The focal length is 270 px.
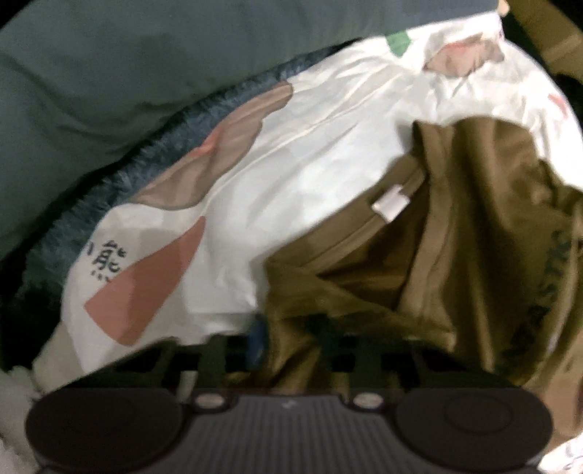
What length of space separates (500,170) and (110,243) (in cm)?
31.6

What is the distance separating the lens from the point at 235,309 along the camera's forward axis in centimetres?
17.1

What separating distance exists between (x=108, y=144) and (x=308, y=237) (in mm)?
158

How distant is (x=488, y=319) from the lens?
0.437 ft

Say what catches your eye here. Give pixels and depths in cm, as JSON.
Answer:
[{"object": "white label", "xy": [391, 204], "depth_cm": 18.3}, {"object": "garment", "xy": [419, 284], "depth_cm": 15.5}]

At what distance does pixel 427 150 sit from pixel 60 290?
0.333m

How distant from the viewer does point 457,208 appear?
6.51 inches

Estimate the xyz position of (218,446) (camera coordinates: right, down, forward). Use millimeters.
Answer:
(-14, 36, 42)

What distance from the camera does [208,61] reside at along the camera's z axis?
5.71 inches

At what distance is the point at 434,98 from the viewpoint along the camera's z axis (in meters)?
0.236

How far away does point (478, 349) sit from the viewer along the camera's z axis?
13.0 centimetres

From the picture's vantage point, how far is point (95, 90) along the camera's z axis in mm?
106

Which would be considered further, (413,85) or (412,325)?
(413,85)

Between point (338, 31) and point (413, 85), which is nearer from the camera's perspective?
point (338, 31)

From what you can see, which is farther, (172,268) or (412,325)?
(172,268)

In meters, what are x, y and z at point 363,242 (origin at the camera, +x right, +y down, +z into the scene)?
(0.049, -0.010, 0.175)

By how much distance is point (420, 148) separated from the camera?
0.661 ft

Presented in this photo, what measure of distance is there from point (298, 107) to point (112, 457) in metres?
0.262
